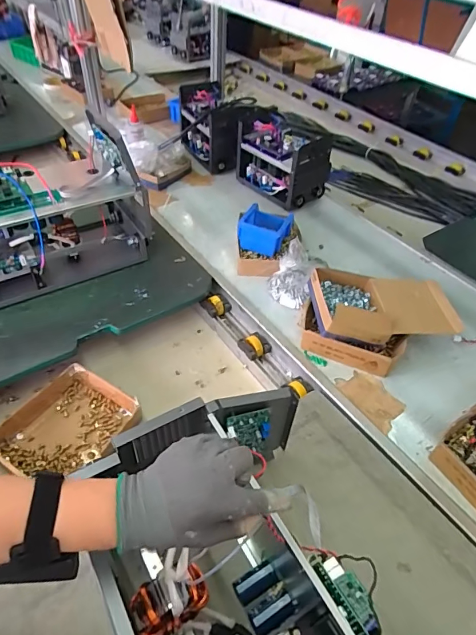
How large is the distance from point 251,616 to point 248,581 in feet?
0.119

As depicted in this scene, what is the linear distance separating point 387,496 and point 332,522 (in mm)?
104

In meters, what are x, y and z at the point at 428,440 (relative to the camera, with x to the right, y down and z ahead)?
(0.337, 0.217, 0.749)

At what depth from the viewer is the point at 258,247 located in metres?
1.029

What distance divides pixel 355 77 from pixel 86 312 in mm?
1901

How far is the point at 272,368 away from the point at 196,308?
9.52 inches

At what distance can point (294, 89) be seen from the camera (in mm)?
2165

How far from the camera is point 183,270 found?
3.410 feet

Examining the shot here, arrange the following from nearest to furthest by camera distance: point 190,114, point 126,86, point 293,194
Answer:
point 293,194, point 190,114, point 126,86

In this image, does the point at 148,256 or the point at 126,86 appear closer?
the point at 148,256

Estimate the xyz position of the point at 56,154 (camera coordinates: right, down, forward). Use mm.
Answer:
(-669, -604, 1562)

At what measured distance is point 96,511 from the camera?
360mm

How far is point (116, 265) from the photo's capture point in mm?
1019

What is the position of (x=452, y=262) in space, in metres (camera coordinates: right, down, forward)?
(0.570, -0.146, 1.120)

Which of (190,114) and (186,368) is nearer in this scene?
(186,368)

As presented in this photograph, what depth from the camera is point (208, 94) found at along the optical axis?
4.541 feet

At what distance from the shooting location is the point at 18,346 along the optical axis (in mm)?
834

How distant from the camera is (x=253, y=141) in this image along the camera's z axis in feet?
4.137

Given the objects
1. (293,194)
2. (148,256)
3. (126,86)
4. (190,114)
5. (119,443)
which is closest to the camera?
(119,443)

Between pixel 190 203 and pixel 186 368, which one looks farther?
pixel 190 203

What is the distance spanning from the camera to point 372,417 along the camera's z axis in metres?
0.777

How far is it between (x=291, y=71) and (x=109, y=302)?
6.443 ft

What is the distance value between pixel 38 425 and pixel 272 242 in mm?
636
